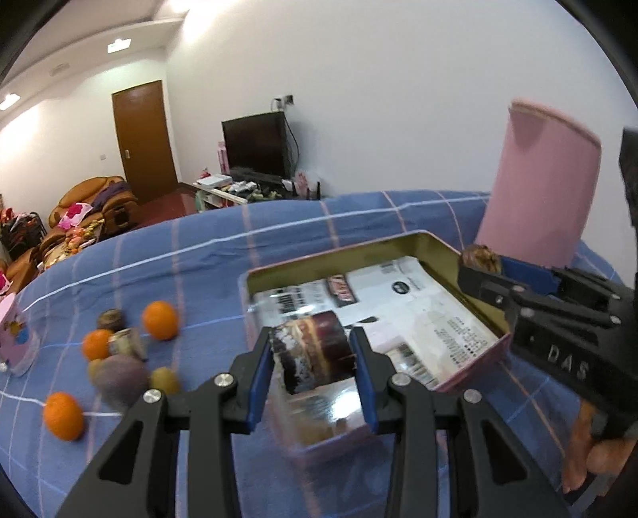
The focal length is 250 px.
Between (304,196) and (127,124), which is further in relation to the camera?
(127,124)

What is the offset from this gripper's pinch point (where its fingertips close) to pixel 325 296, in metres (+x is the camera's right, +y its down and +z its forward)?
(0.013, -0.012, 0.101)

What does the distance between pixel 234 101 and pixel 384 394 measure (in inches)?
91.36

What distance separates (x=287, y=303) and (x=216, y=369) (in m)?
0.088

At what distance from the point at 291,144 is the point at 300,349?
1.594 metres

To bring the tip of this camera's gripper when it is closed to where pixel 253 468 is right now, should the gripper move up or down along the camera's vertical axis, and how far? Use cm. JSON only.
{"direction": "down", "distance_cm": 8.7}

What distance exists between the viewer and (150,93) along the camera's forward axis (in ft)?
8.157

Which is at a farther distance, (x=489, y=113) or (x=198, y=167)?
(x=198, y=167)

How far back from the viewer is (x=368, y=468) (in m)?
0.111

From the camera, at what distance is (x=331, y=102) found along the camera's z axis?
1.097 m

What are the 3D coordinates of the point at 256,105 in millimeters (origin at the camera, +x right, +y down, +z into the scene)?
(-419, -1269, 1510)

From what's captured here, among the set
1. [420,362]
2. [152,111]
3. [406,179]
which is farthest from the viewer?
[152,111]

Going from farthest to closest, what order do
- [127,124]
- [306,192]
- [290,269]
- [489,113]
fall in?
1. [127,124]
2. [306,192]
3. [489,113]
4. [290,269]

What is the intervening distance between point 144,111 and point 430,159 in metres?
4.189

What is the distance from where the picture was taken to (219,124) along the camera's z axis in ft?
6.548

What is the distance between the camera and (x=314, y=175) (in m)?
1.447

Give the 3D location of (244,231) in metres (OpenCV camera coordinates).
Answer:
(-0.074, -0.045, 0.259)

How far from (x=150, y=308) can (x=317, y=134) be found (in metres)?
1.389

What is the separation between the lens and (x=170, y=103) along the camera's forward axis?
275.5 centimetres

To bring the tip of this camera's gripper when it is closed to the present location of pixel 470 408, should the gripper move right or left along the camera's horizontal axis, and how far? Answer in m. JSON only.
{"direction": "right", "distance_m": 0.051}

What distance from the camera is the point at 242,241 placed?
255 millimetres

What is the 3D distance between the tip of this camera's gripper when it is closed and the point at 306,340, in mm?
35

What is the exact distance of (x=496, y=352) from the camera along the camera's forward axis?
0.433 feet

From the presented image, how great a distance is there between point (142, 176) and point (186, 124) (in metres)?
1.258

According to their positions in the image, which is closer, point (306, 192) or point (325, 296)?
point (325, 296)

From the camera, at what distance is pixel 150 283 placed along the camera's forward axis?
0.764 ft

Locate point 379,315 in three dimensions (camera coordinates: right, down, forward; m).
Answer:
(0.061, 0.039, 0.215)
